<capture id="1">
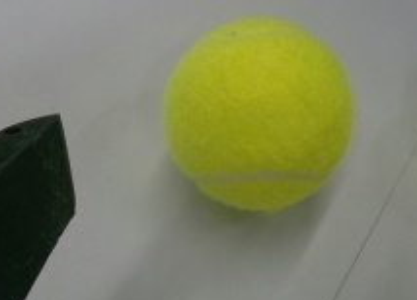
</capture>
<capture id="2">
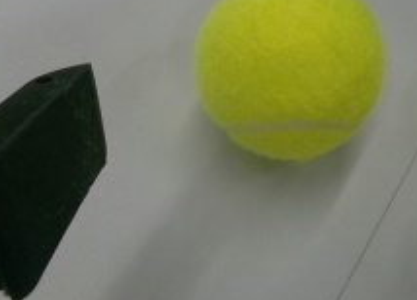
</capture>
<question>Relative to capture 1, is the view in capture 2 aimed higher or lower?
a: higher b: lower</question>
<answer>b</answer>
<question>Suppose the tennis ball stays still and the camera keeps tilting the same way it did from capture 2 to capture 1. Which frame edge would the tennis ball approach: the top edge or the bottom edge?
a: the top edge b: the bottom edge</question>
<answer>b</answer>
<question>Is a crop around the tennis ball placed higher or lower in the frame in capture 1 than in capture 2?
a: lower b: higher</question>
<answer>a</answer>
